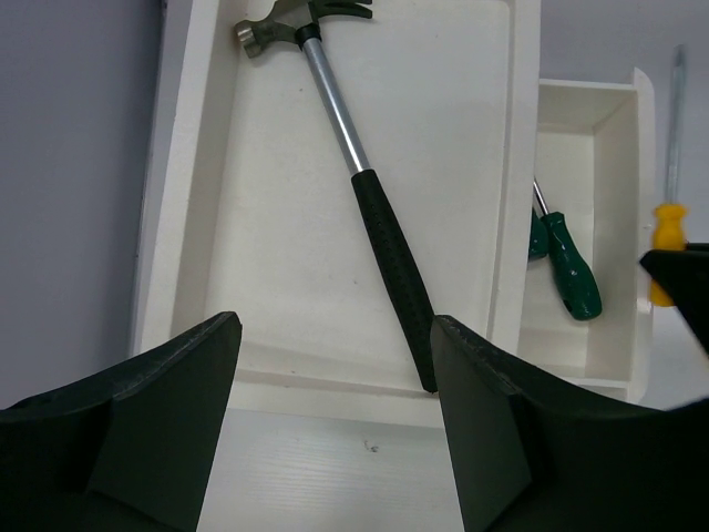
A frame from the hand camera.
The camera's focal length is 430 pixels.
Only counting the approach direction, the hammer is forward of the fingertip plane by 19.0 cm.
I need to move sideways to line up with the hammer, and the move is 2.8 cm left.
